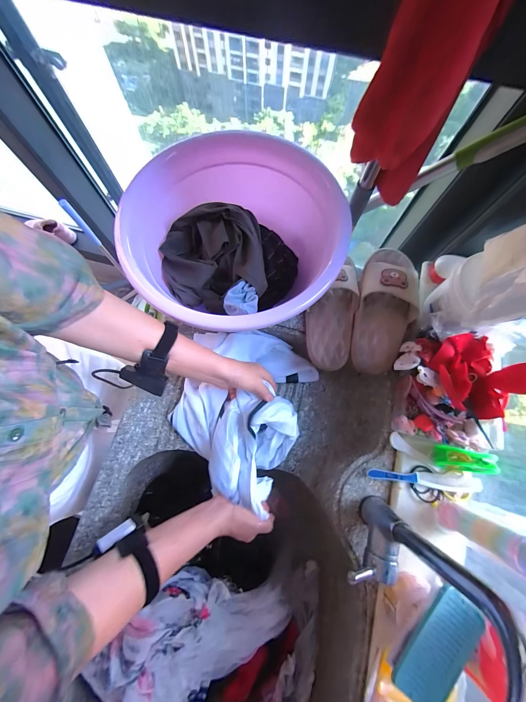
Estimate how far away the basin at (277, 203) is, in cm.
51.3
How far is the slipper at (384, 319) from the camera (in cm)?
51.7
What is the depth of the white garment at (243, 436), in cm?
53.8
